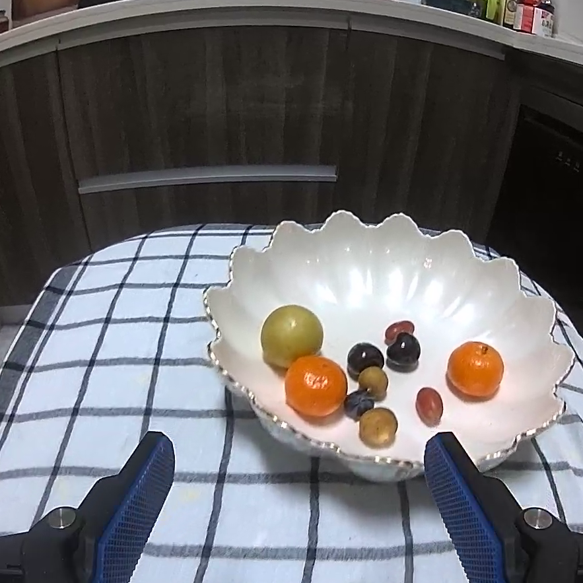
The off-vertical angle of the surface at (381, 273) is 44 deg.
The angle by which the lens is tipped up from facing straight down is 54 deg.
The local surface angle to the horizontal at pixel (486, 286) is 55 deg.
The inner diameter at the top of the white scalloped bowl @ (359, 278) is 27.0 centimeters.
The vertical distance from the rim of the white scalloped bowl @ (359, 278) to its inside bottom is 6.1 centimeters.
